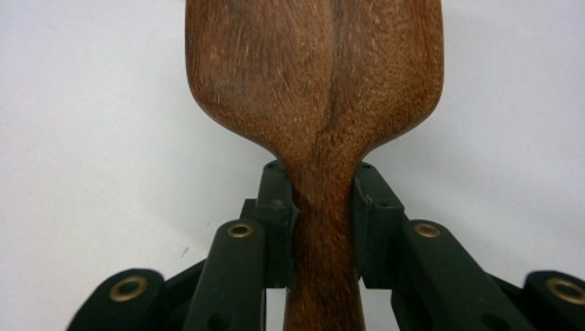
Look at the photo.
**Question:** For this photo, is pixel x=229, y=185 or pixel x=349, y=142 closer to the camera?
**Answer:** pixel x=349, y=142

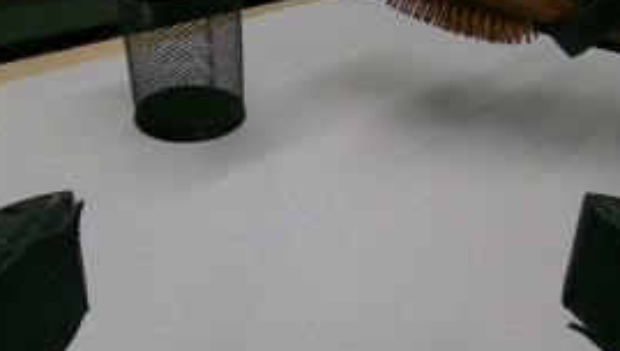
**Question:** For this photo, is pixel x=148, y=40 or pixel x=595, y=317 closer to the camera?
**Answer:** pixel x=595, y=317

